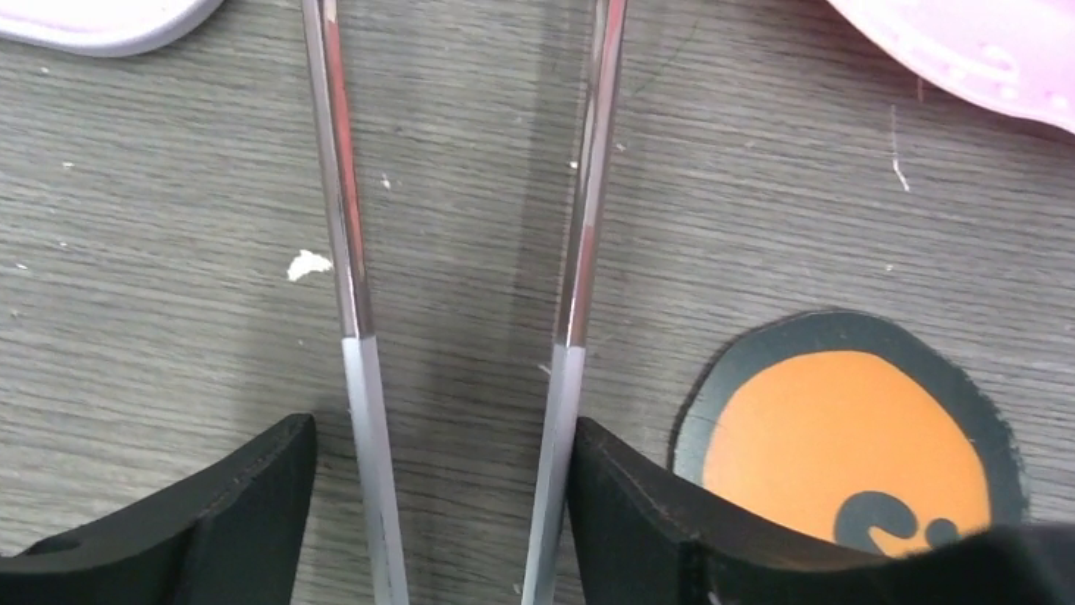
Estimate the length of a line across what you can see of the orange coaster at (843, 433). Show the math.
Actual size ≈ 8.2 cm
Edges: (711, 367), (1026, 510)
Size in pixels = √((1026 − 711)² + (510 − 367)²) = 346 px
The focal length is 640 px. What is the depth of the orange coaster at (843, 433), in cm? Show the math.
Distance from the camera = focal length × actual size / size in pixels = 640 × 8.2 / 346 = 15.2 cm
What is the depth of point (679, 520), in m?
0.085
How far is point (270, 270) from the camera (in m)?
0.152
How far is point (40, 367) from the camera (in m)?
0.153
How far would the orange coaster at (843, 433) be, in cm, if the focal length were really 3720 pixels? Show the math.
Distance from the camera = focal length × actual size / size in pixels = 3720 × 8.2 / 346 = 88.2 cm
